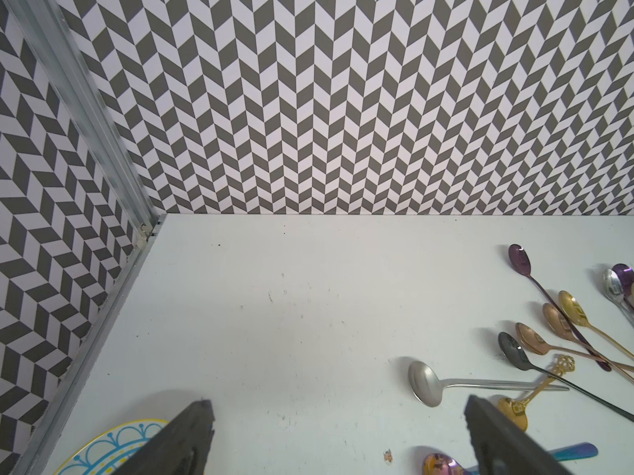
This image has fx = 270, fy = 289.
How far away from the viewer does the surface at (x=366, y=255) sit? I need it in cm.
47.0 centimetres.

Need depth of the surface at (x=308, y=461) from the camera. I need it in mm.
258 millimetres.

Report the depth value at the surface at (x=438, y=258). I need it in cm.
47.5 centimetres.

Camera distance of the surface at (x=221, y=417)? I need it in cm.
28.3 centimetres.

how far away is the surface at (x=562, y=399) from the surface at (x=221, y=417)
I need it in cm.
40.6 centimetres.

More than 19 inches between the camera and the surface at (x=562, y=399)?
No.

